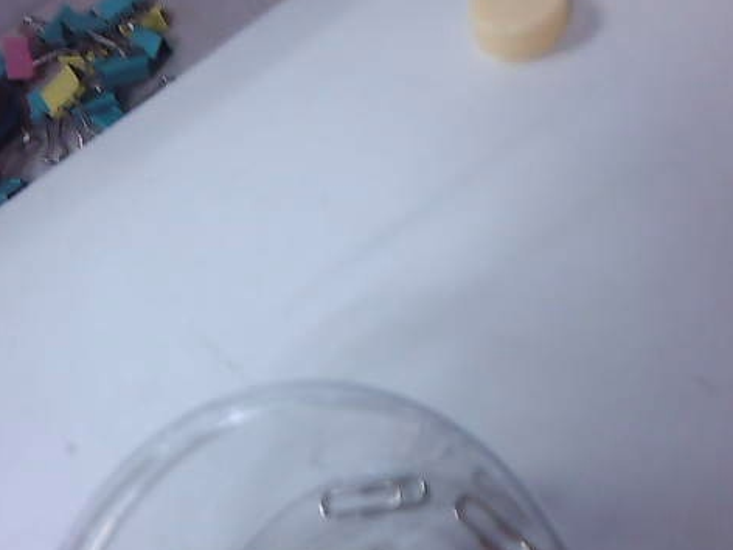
- the surface at [202, 403] depth estimate: 0.21 m.
- 3D dist the surface at [654, 280] to the surface at [180, 125]: 0.18 m.
- the surface at [654, 280] observed depth: 0.20 m.
- viewer distance to the surface at [87, 418]: 0.22 m.
- camera-nearest of the surface at [566, 288] and the surface at [719, 0]: The surface at [566, 288].
- the surface at [180, 125] depth (from camera): 0.28 m.
- camera range to the surface at [685, 412]: 0.18 m.
